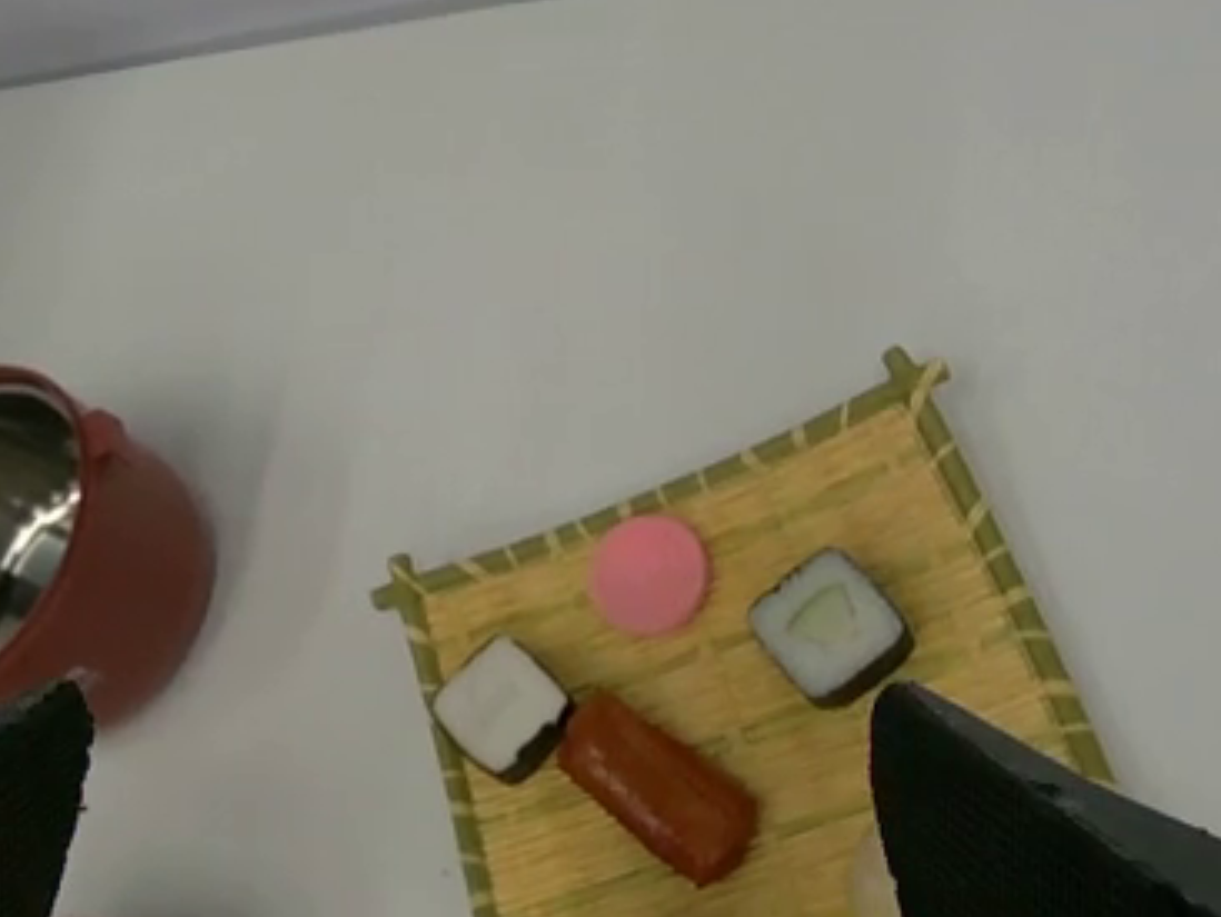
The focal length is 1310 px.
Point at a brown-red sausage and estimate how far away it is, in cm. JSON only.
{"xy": [688, 815], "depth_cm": 42.7}
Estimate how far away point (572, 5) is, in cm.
61.0
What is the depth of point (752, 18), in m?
0.565
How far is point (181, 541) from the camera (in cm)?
53.6
